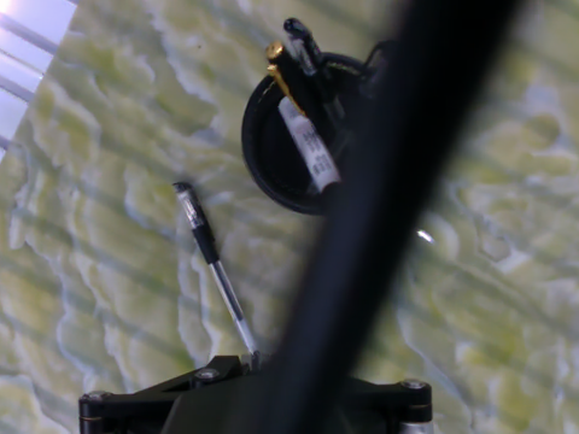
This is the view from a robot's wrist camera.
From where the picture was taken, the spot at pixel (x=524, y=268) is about 16.4 inches away.
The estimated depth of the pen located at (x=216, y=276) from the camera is 16.2 inches.
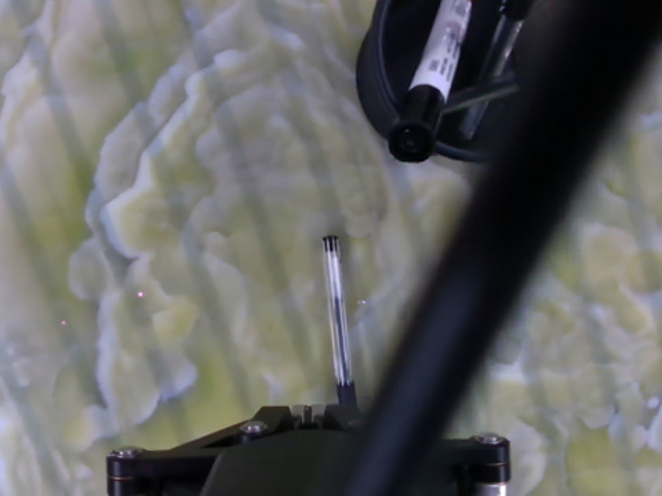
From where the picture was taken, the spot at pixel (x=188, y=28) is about 12.6 inches away.
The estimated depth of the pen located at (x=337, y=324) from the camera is 13.7 inches.
